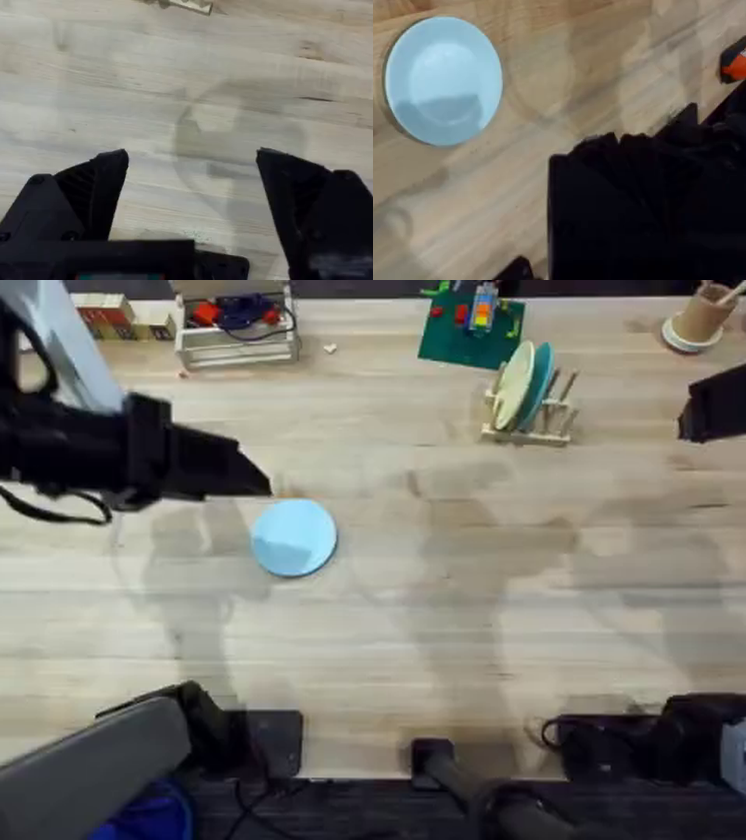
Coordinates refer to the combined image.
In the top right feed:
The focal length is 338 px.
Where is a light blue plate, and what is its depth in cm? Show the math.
Position in the image: (444, 80)
Opposite edges: (443, 17), (443, 146)
Span in the image = 146 - 17 = 129 px
Real span ≈ 11.4 cm
Distance = focal length × real span / span in the image = 338 × 11.4 / 129 = 29.9 cm
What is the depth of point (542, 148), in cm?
40.9
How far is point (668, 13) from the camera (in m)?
0.589
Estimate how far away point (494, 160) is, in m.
0.359
